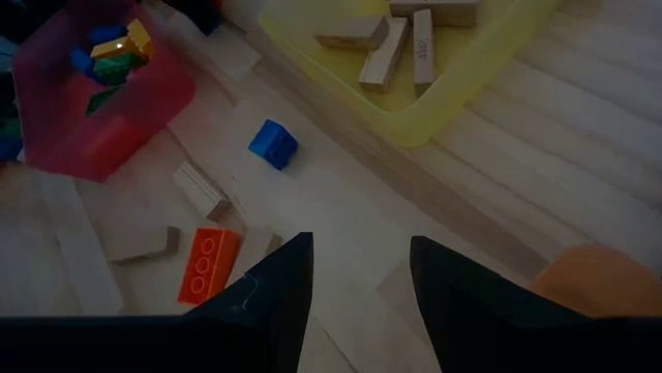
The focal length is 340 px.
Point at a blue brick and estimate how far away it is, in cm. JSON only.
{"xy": [271, 142], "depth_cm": 28.6}
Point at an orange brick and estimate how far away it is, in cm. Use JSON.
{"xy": [207, 266], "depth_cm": 27.5}
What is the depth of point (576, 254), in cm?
15.6
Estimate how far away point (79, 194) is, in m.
0.408
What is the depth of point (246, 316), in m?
0.057
